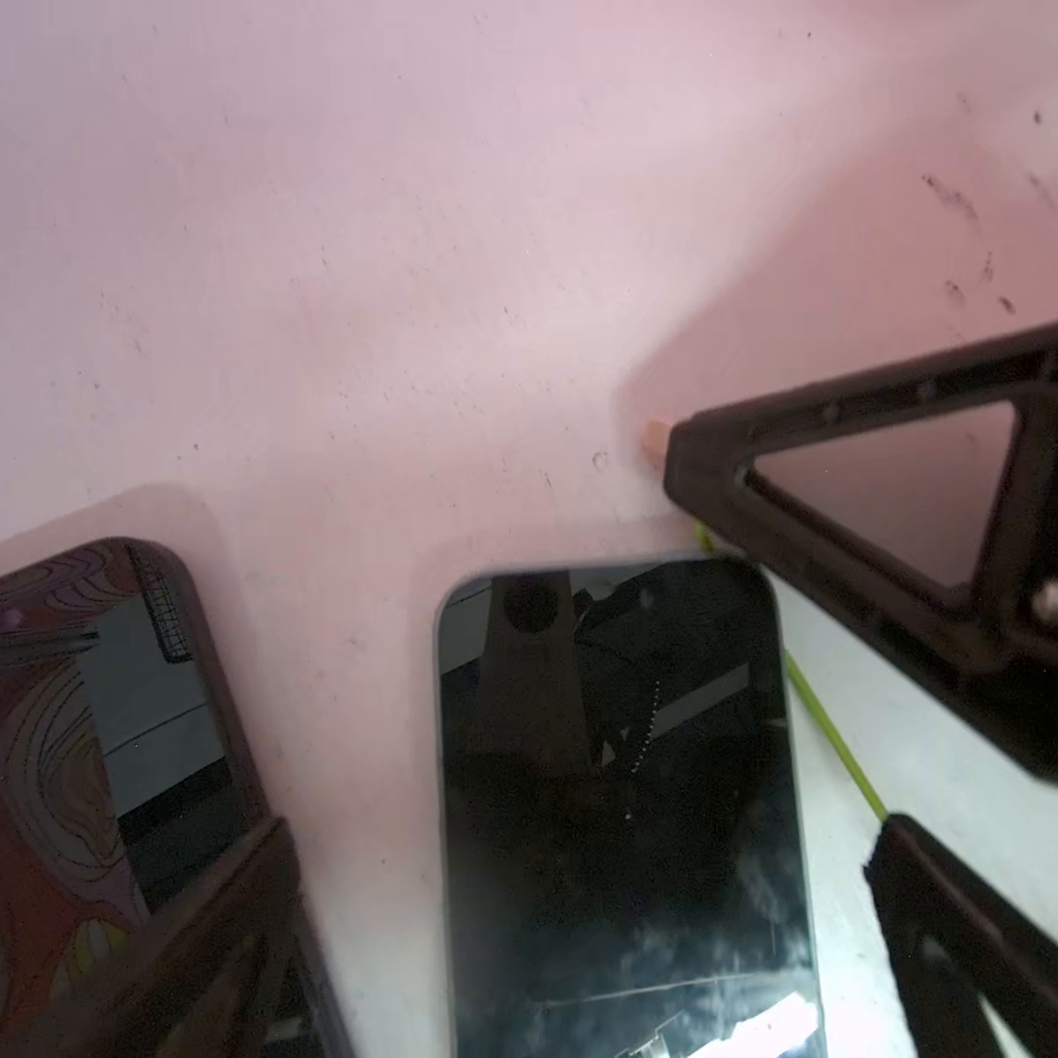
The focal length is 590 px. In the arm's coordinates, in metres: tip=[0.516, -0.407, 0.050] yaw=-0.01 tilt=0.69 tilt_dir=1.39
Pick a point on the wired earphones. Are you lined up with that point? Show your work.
Wired earphones: at (837, 731)
Spot straight below the gripper: (564, 813)
Offset right in the picture ~ 0.061 m
Offset up in the picture ~ 0.014 m
Picture right, in the arm's axes = (cos(yaw), sin(yaw)) = (cos(-0.01), sin(-0.01)) = (1.000, -0.010)
Picture up, in the arm's axes = (-sin(yaw), cos(yaw)) = (0.010, 1.000)
Move = offset right * picture right + offset up * picture up = 0.061 * (1.000, -0.010) + 0.014 * (0.010, 1.000) = (0.061, 0.013) m
New position = tip + move = (0.516, -0.407) + (0.061, 0.013) = (0.577, -0.394) m
Length of the move = sqrt(0.061**2 + 0.013**2) = 0.062 m
Lined up (within 0.02 m)? 0.062 >= 0.02, so no
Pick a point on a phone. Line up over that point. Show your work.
Phone: at (620, 807)
Spot straight below the gripper: (564, 813)
Offset right in the picture ~ 0.012 m
Offset up in the picture ~ 0.000 m
Picture right, in the arm's axes = (cos(yaw), sin(yaw)) = (cos(-0.01), sin(-0.01)) = (1.000, -0.010)
Picture up, in the arm's axes = (-sin(yaw), cos(yaw)) = (0.010, 1.000)
Move = offset right * picture right + offset up * picture up = 0.012 * (1.000, -0.010) + 0.000 * (0.010, 1.000) = (0.012, 0.000) m
New position = tip + move = (0.516, -0.407) + (0.012, 0.000) = (0.528, -0.407) m
Length of the move = sqrt(0.012**2 + 0.000**2) = 0.012 m
Lined up already (within 0.02 m)? 0.012 < 0.02, so yes
